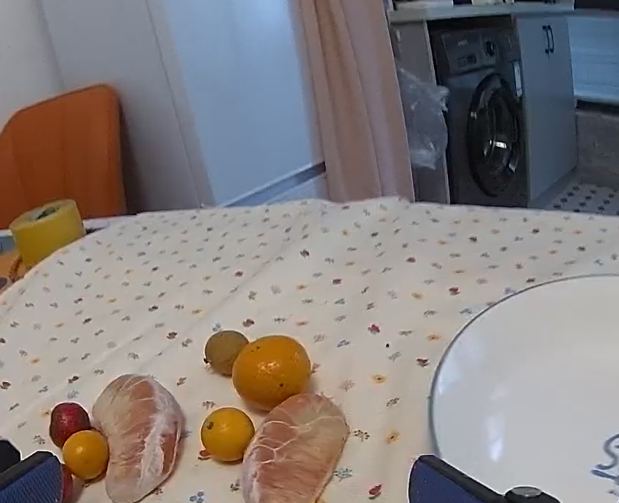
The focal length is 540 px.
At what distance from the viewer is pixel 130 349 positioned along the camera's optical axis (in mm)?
347

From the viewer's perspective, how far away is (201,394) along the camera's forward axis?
0.30 m

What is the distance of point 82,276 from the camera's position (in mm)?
480

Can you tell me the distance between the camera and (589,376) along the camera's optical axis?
24.3 cm

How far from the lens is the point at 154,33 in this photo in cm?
97.0

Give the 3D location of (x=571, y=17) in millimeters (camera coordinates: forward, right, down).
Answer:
(2330, 1336, -1207)

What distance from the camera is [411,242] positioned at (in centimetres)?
42.8

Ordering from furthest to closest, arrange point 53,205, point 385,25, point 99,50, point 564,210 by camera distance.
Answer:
point 564,210, point 385,25, point 99,50, point 53,205

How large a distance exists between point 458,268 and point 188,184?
0.80 meters

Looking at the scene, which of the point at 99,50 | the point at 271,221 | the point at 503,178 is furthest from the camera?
the point at 503,178

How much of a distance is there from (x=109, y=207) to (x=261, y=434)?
935 mm

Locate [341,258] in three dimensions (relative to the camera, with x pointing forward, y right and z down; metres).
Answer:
(0.432, 0.026, 0.005)

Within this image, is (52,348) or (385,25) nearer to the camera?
(52,348)

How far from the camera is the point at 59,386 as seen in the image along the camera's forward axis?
1.054ft

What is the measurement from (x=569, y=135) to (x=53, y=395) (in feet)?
8.62

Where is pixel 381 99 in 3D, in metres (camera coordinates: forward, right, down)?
(1.279, 0.180, -0.370)

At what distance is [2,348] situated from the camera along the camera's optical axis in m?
0.36

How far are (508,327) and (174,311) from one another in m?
0.24

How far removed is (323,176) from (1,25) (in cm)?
91.9

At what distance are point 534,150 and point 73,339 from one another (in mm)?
2142

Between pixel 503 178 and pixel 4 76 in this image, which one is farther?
pixel 503 178

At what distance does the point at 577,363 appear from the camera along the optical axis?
0.817ft

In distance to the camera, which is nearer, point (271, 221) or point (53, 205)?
point (271, 221)
